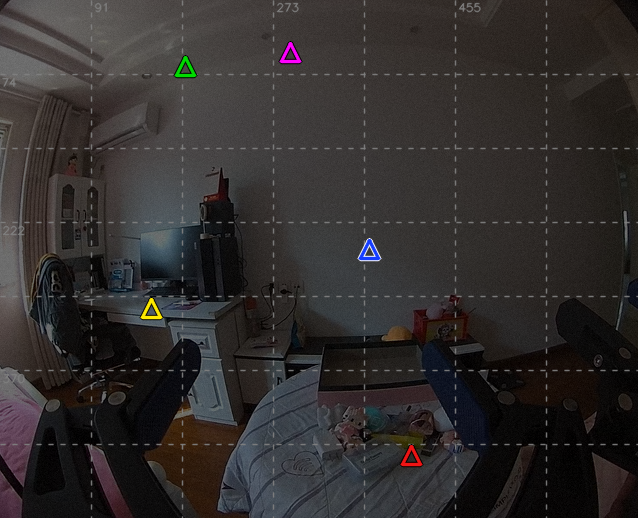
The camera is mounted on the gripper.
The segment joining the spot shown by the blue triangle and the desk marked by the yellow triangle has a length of 4.6 ft.
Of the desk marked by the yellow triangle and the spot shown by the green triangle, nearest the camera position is the desk marked by the yellow triangle.
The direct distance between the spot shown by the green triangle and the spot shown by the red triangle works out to 8.7 ft.
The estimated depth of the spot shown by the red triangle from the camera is 1.1 ft.
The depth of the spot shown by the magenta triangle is 5.4 ft.
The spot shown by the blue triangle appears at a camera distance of 5.6 ft.
